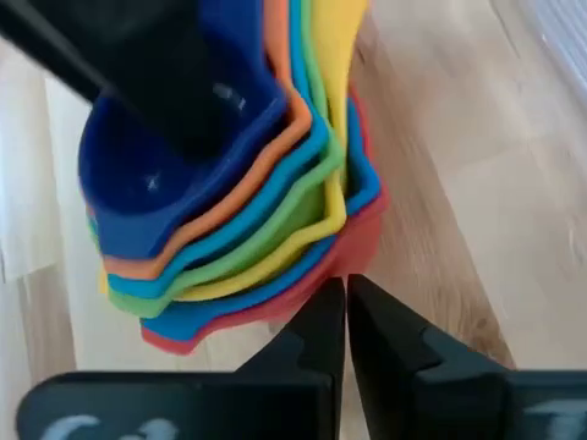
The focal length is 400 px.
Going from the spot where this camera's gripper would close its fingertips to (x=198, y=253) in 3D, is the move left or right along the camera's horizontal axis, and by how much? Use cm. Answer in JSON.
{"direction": "left", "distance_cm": 3.7}

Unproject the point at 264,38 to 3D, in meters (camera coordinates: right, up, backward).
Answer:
(-0.007, 0.045, -0.099)

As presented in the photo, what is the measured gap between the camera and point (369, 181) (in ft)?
0.356

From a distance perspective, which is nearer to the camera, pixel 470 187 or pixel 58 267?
pixel 470 187

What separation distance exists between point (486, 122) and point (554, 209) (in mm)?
40

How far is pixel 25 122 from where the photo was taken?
22.5cm

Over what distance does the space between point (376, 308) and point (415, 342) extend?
0.62 inches

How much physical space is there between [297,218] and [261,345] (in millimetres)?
75

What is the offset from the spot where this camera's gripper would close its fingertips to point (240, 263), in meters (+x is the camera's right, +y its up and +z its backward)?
(-0.027, 0.009, 0.009)

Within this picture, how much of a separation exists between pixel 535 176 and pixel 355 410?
10.4cm

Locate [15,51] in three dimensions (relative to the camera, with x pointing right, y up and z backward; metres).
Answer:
(-0.167, 0.101, -0.242)

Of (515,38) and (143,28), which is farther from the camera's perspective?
(515,38)

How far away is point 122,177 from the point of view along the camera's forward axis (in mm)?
110

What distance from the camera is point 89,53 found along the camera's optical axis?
81 mm

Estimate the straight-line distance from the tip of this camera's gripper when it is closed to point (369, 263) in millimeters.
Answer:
41

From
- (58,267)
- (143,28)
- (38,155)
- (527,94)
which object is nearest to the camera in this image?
(143,28)

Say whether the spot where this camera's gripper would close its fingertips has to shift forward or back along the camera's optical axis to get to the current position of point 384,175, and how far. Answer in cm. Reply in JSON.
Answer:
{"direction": "forward", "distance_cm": 4.5}

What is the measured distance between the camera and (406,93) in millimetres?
158

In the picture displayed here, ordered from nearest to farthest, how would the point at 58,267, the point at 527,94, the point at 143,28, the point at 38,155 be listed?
the point at 143,28 → the point at 527,94 → the point at 58,267 → the point at 38,155

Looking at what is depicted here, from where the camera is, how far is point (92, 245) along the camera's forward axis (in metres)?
0.192

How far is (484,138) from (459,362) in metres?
0.110

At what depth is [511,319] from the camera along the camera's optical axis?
0.425 feet

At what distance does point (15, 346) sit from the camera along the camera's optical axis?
7.61 inches

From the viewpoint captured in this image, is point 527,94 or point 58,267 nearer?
point 527,94

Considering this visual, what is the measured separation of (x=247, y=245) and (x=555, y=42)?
0.139 metres

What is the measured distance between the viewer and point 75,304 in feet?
0.615

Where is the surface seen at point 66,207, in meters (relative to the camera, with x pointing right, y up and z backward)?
(-0.114, 0.006, -0.202)
